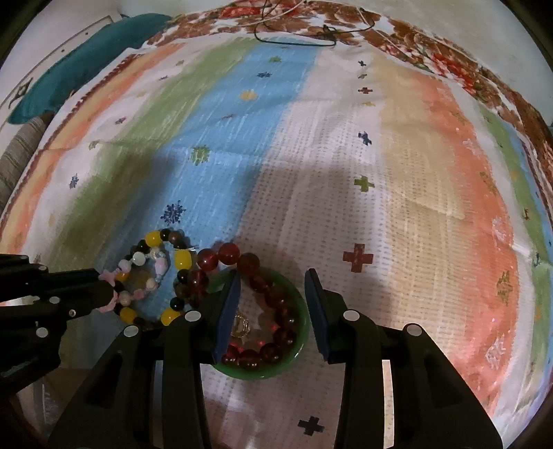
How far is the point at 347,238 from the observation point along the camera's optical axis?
0.453ft

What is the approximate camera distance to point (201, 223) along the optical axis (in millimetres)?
150

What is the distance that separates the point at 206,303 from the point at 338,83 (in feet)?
0.96

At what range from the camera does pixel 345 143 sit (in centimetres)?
17.5

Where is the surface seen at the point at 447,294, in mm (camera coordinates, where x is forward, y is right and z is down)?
(117, 132, 53)

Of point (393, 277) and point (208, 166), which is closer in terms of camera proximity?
point (393, 277)

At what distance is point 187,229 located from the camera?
0.487 ft

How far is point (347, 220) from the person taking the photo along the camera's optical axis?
0.14 metres

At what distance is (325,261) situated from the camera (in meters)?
0.13

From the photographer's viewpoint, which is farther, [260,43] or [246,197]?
[260,43]

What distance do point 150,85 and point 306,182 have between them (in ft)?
1.10

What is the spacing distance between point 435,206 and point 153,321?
0.24 meters

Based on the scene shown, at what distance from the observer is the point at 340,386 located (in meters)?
0.10

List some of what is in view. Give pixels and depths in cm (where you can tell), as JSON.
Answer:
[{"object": "small ring", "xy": [240, 326]}, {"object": "pink-and-white charm bracelet", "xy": [138, 273]}, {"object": "striped patterned cloth", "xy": [397, 172], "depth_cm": 16.2}, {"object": "red bead bracelet", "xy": [276, 304]}, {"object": "thin black cord", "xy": [292, 44]}, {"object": "yellow-and-dark bead bracelet", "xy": [183, 259]}]

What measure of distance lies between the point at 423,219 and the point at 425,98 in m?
0.26

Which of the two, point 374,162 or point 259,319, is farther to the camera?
point 374,162

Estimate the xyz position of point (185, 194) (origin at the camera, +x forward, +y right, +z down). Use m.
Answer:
(0.162, -0.074, -0.025)

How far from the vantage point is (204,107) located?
214 millimetres
